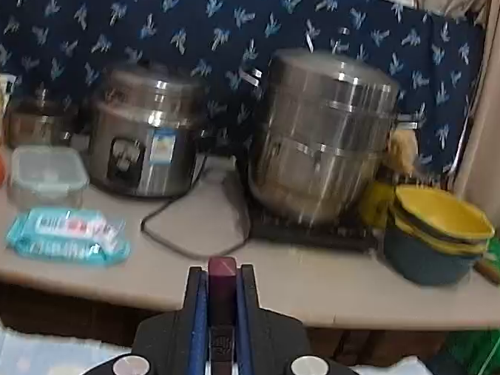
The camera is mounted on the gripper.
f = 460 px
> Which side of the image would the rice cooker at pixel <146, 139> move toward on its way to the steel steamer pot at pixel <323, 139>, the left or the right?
right
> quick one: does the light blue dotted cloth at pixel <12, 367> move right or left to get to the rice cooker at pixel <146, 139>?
right
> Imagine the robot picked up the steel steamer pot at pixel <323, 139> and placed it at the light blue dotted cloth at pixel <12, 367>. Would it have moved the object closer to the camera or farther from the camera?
closer
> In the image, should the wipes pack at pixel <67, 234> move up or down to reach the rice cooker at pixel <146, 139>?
up
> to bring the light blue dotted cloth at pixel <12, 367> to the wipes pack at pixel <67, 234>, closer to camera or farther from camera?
farther
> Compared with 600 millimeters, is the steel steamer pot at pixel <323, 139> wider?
no
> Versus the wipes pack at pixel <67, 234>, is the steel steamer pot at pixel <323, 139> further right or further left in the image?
right
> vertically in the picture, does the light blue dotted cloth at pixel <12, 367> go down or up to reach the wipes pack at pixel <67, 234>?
up
